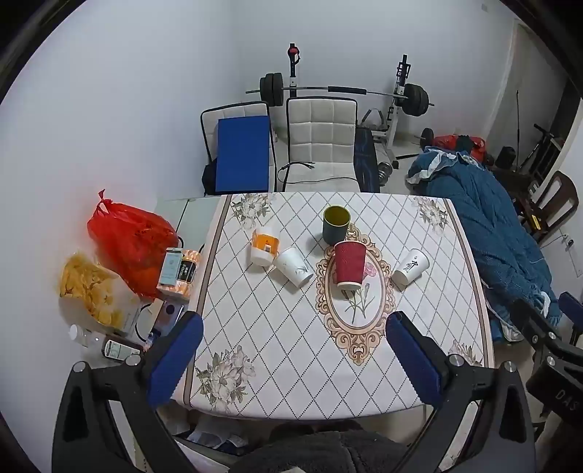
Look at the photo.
Is pixel (229, 70) further back in the scene than pixel (325, 277)? Answer yes or no.
Yes

hey which is further back, pixel (464, 369) or pixel (377, 133)
Answer in a sentence.
Between pixel (464, 369) and pixel (377, 133), the object deeper in the scene is pixel (377, 133).

Roughly how far is pixel (443, 350) from pixel (229, 70) in the actual scene? Give it in mm. Answer in a sentence.
The Euclidean distance from pixel (443, 350) to pixel (229, 70) measures 2116 mm.

How far away from the viewer does pixel (179, 276) sit? Give it in mm. Answer in a sentence.
The camera sees pixel (179, 276) at a depth of 567 mm.

Given 1000 mm, is pixel (325, 329) nearer the camera than that? Answer yes or no.
Yes

